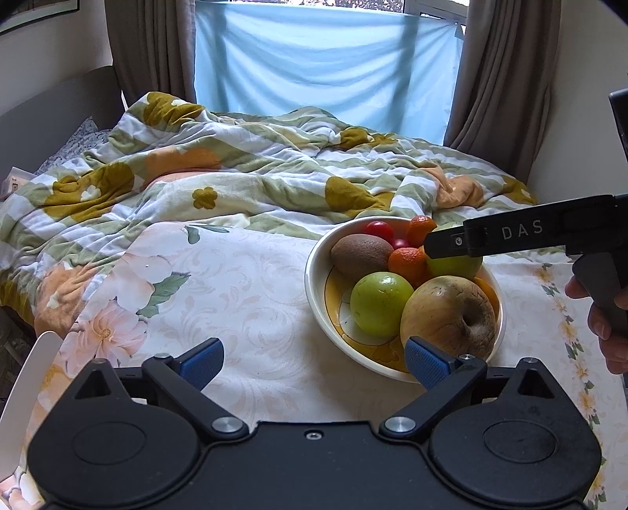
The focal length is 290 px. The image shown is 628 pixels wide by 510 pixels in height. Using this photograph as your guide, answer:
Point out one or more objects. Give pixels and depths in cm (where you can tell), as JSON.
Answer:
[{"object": "window", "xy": [326, 63]}, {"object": "kiwi", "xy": [361, 253], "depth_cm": 27.0}, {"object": "white bowl", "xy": [314, 275], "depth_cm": 26.2}, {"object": "floral tablecloth", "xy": [236, 298], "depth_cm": 27.5}, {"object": "green apple", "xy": [379, 305], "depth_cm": 22.0}, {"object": "rumpled green-striped duvet", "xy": [236, 173]}]

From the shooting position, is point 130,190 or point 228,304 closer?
point 228,304

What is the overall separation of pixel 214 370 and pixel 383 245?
0.195 metres

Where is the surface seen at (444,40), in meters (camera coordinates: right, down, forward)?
(0.609, -1.089, 0.936)

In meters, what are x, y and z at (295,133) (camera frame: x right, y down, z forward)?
(-0.063, -0.488, 0.929)

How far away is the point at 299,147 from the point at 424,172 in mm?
422

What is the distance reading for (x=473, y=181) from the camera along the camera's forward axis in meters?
0.799

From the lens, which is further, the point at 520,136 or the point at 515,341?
the point at 520,136

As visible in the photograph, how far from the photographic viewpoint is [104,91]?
963 mm

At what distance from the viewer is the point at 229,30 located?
40.28 inches

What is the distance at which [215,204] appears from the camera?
2.174 ft

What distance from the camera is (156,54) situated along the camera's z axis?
937 mm

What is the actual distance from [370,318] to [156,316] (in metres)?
0.199

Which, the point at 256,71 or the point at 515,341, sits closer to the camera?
the point at 515,341

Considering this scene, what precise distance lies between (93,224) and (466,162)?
1313 mm

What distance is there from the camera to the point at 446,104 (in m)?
1.178

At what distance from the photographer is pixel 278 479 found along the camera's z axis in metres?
0.045

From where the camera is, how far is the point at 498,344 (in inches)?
8.24
